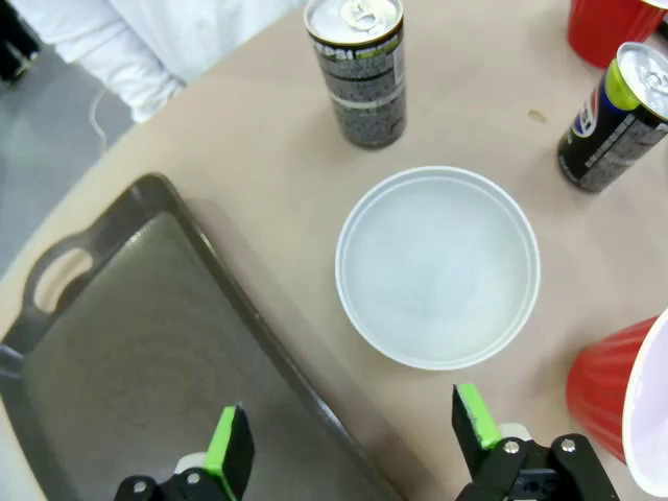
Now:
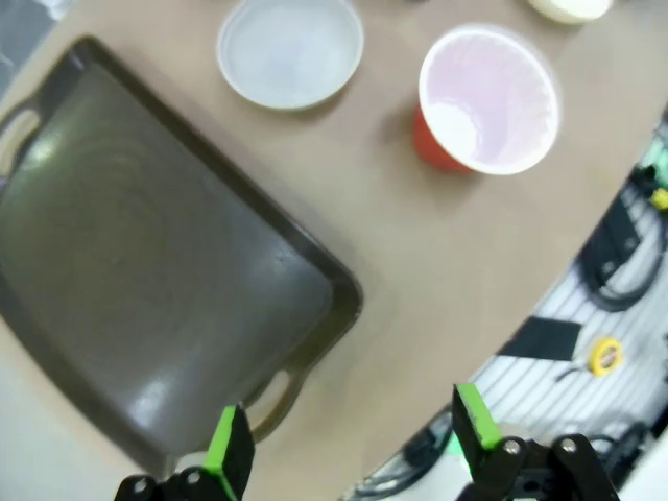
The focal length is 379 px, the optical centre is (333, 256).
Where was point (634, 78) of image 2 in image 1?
out of view
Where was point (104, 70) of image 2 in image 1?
[177, 224]
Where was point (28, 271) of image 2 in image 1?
[65, 432]
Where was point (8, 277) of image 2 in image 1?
[42, 424]
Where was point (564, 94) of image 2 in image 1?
out of view
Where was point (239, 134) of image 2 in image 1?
[349, 364]
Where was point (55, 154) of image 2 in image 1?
[107, 316]
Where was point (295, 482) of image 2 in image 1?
out of view
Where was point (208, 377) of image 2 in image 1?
out of view
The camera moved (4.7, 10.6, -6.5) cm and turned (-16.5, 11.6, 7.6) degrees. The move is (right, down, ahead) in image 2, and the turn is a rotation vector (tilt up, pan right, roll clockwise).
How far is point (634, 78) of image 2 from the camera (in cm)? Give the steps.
Match in image 1: out of view, so can't triangulate
Depth by eye ≈ 30.7 cm
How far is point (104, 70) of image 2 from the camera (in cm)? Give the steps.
Match in image 1: (177, 224)
Lens distortion: too large to triangulate
Depth by eye ≈ 29.7 cm
